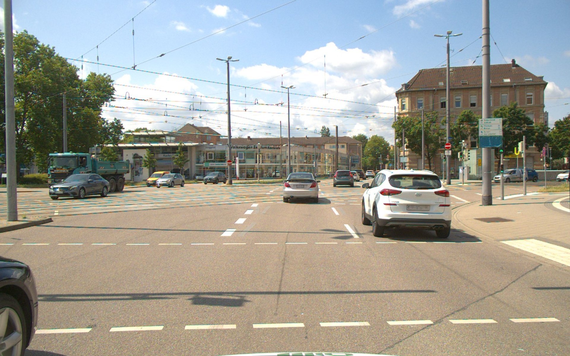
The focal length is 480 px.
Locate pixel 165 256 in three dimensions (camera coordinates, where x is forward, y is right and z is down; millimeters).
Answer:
(8874, -2299, 1436)

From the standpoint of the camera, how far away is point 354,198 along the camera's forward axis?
83.1 ft

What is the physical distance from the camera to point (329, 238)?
11418 mm

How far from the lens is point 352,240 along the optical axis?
11.2 metres

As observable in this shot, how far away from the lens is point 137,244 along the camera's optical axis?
10.3 meters

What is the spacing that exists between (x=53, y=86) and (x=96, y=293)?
6632 cm

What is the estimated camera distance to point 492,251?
9.77 m

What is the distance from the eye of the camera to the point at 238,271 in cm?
749

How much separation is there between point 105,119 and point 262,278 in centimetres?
7838

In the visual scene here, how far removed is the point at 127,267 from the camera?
307 inches

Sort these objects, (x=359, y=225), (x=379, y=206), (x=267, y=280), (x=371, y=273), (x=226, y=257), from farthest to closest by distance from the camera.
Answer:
1. (x=359, y=225)
2. (x=379, y=206)
3. (x=226, y=257)
4. (x=371, y=273)
5. (x=267, y=280)

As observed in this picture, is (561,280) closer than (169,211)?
Yes

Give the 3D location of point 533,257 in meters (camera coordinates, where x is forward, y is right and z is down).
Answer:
(9.19, 4.68, 1.50)

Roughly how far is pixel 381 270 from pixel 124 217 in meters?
10.7

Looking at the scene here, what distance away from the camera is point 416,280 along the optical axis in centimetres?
697

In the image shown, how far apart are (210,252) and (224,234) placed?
8.61 feet

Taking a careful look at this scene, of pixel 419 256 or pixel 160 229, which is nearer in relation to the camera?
pixel 419 256

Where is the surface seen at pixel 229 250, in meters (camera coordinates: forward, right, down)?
(9.56, -1.20, 1.43)

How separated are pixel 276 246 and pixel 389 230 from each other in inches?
115

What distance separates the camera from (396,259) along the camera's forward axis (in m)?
8.70

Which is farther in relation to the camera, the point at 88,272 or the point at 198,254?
the point at 198,254

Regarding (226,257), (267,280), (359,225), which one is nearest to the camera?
(267,280)

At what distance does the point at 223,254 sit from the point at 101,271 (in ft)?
7.82
